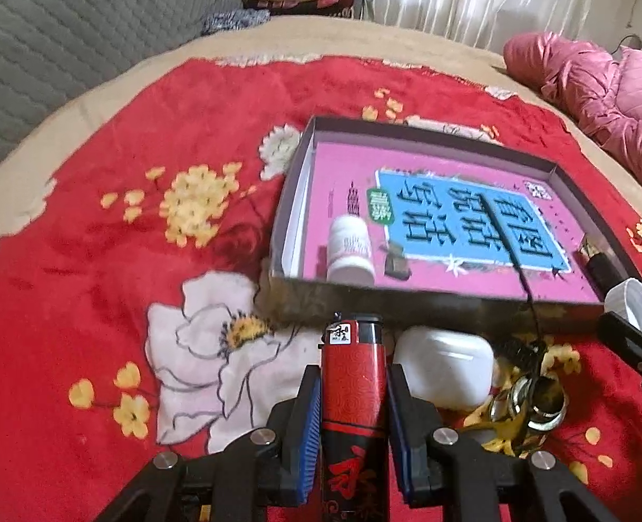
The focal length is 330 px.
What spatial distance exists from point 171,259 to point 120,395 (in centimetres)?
9.9

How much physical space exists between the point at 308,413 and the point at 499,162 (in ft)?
1.159

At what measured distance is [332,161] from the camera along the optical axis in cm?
29.8

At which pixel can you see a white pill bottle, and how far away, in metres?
(351, 250), 0.176 metres

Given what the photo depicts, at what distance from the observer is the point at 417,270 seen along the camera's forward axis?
206 millimetres

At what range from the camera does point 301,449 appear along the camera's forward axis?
0.072m

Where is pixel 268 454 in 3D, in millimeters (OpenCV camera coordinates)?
(-14, 48, 70)

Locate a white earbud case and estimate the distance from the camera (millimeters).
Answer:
[444,363], 156 millimeters

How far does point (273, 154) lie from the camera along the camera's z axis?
0.993 ft

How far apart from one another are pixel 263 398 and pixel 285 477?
83 mm

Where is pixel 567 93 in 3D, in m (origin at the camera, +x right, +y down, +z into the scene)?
(0.677, -0.509, 0.633)

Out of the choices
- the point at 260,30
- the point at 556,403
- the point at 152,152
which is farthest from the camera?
the point at 260,30

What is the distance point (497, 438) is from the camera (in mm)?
127

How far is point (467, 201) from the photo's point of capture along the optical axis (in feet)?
0.880

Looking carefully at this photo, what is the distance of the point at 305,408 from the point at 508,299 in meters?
0.128

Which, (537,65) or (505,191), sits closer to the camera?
(505,191)

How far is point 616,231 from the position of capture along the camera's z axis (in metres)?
0.286

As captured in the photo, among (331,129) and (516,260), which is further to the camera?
(331,129)

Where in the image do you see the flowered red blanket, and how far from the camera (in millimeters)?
(96, 266), 192 millimeters

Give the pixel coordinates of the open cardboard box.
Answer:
(412, 305)

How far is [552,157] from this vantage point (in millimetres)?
389
